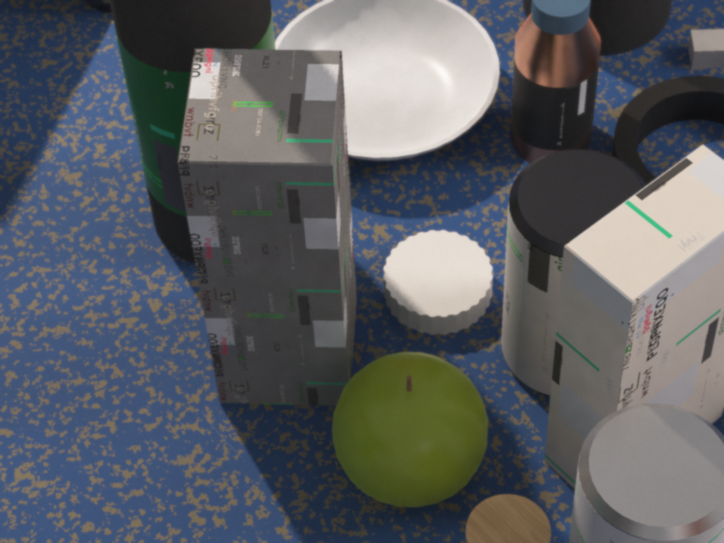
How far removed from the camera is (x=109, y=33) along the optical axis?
42.37 inches

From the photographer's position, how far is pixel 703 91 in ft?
3.282

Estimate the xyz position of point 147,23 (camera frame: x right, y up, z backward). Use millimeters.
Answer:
(-98, 114, -827)

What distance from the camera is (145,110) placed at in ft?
2.900

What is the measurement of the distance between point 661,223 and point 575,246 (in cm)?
3.9

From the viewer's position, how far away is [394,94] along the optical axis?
103.3cm

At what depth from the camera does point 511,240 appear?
84.0 cm

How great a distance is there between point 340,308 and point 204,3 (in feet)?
0.504

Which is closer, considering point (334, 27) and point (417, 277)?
point (417, 277)

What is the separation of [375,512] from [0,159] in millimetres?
313

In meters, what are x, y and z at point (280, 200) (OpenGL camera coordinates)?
(-0.035, 0.031, -0.782)

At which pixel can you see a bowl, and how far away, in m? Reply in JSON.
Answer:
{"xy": [402, 71], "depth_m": 1.044}

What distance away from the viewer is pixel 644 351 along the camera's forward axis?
773 mm

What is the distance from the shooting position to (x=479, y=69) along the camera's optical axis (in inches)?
40.31

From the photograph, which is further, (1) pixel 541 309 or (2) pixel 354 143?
(2) pixel 354 143

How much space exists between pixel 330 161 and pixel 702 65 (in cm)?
35.6

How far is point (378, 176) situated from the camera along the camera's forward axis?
1001mm

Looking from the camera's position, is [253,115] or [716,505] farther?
[253,115]
